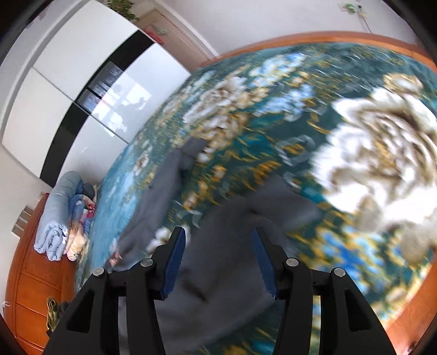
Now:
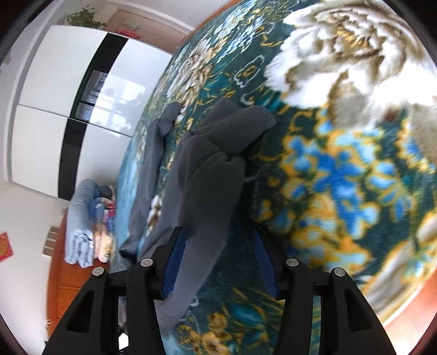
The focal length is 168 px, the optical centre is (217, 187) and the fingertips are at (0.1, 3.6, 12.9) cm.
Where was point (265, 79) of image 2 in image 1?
[310, 166]
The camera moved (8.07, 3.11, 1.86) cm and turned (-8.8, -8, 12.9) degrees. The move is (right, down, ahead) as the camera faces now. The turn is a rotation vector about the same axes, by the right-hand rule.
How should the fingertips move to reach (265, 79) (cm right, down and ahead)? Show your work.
Match in image 1: (310, 166)
Lens distortion: too large to triangulate
Depth by eye ≈ 14.2 cm
Right of the camera ≈ 5.0 cm
Down from the camera ≈ -11.2 cm
Offset = (right, down, depth) − fingertips = (5.0, -11.2, 14.2) − (0.1, 3.6, 12.9) = (4.9, -14.8, 1.3) cm
Between the fingers? no
